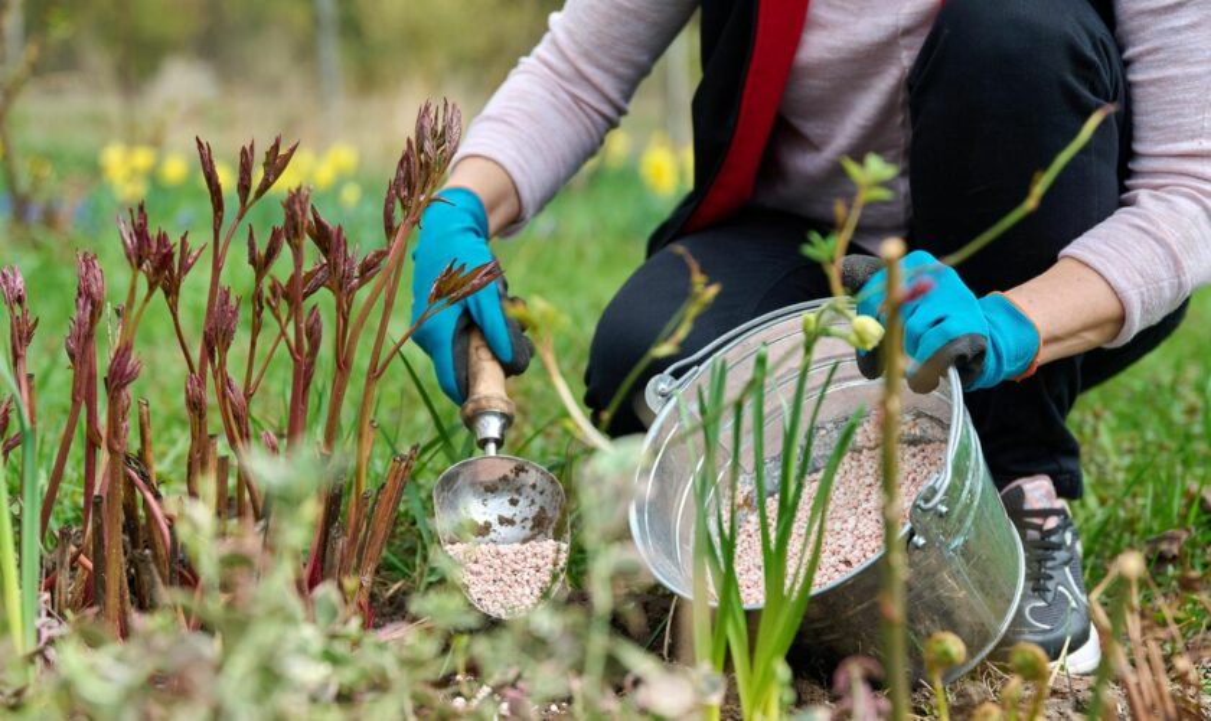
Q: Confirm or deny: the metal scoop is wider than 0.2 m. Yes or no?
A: No.
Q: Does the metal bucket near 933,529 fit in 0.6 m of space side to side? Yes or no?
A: Yes.
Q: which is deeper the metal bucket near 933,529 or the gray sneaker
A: The gray sneaker, by depth.
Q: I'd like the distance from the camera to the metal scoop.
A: About 1.63 m from the camera.
